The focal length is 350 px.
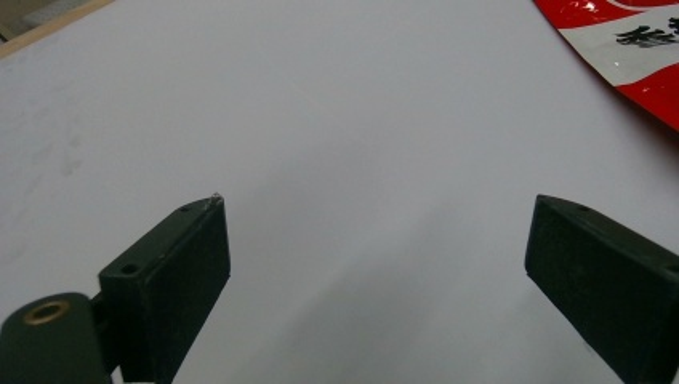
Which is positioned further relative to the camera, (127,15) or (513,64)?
(127,15)

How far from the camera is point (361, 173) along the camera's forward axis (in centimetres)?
17.4

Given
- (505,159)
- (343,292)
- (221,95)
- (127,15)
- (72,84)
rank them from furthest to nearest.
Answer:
(127,15) > (72,84) > (221,95) > (505,159) > (343,292)

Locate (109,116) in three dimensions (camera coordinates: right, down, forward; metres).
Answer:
(-0.154, -0.051, 0.231)

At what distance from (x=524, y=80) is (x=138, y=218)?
0.220 m

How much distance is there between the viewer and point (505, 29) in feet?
0.707

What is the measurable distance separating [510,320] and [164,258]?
0.119 meters

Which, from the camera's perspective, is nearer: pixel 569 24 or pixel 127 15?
pixel 569 24

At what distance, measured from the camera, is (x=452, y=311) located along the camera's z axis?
132 mm

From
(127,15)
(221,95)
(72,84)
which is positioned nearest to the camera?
(221,95)

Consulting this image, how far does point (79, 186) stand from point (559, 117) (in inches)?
10.39

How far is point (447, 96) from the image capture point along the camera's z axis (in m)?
0.192

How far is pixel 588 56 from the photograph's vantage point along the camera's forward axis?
0.618 feet

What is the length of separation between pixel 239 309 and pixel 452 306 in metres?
0.086

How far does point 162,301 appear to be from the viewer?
65mm

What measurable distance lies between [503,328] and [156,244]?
0.389ft

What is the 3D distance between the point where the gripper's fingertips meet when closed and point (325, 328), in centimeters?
5.3

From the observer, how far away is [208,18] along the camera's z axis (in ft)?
0.919

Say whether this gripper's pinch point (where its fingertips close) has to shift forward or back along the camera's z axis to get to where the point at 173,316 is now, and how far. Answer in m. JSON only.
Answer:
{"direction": "back", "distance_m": 0.045}

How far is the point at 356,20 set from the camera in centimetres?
24.7

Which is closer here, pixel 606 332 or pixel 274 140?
pixel 606 332

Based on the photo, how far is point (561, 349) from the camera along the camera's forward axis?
12.0cm

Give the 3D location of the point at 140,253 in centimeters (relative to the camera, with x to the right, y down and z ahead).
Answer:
(-3.9, 1.2, 6.7)

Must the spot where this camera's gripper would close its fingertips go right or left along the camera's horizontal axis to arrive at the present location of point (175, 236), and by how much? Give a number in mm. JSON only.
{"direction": "left", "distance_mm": 44}

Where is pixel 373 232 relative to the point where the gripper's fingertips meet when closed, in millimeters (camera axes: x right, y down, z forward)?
(6, 11, 41)

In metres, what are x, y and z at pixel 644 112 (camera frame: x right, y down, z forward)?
(0.146, -0.038, 0.166)

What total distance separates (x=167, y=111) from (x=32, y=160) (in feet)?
0.292
